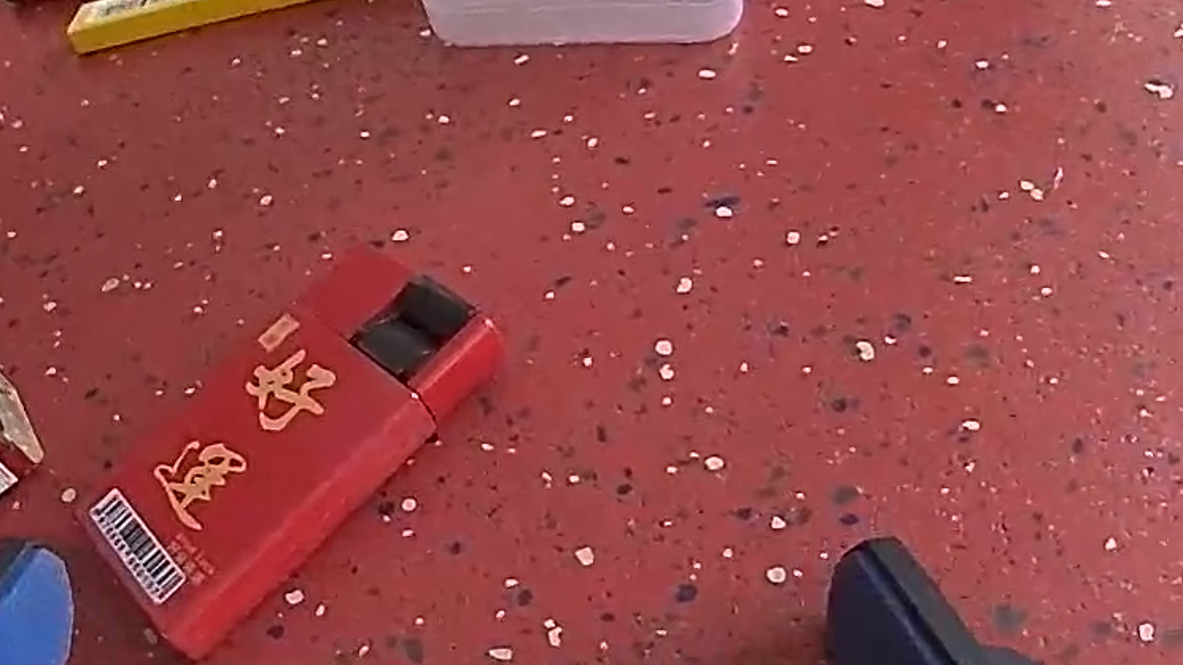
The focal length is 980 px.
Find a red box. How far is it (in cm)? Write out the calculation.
Position in the image: (336, 393)
Opposite edges: (128, 589), (443, 290)
Apparent size = sqrt((443 - 128)^2 + (589 - 290)^2) = 434 px
Actual size: about 6.6 cm
Depth = focal length * actual size / apparent size = 980 * 6.6 / 434 = 14.9 cm
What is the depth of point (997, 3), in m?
0.178
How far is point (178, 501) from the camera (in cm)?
14.1
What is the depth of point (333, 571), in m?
0.139
